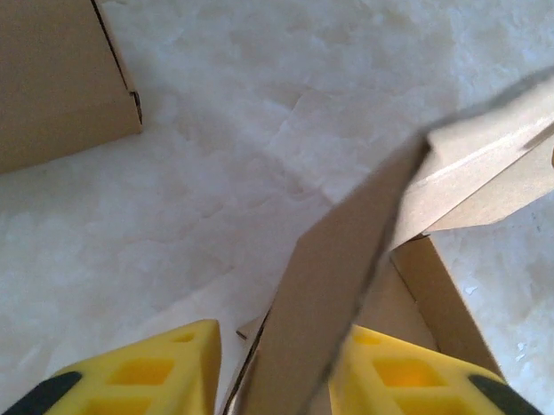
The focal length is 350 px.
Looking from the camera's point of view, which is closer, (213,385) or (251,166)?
(213,385)

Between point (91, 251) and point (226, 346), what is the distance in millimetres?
117

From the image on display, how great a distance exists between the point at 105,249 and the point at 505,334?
1.158 ft

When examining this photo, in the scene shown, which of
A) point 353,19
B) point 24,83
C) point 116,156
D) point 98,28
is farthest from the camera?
point 353,19

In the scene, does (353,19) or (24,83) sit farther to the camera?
(353,19)

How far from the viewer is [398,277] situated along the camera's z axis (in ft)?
0.988

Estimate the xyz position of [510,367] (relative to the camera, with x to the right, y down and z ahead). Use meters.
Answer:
(0.213, 0.146, 0.316)

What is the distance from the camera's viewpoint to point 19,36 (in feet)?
0.686

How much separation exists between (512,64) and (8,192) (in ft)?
1.678

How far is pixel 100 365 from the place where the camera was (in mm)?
66

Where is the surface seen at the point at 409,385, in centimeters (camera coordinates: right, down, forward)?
(2.8, 3.7, 7.2)

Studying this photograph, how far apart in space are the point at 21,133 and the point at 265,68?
19.5cm

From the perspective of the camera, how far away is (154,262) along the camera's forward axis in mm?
251

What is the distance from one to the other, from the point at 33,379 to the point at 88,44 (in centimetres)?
21.6

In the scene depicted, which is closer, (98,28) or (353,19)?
(98,28)

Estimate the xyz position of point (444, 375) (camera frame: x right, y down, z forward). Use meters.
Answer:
(0.031, 0.031, 0.064)

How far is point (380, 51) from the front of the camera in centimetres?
35.3

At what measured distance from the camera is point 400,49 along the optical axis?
1.188ft

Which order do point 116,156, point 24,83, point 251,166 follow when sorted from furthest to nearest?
point 251,166, point 116,156, point 24,83

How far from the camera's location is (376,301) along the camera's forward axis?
0.954 ft

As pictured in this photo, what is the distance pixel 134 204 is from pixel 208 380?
0.200 m

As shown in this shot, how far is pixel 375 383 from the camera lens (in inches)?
2.43

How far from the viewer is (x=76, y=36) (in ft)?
0.719
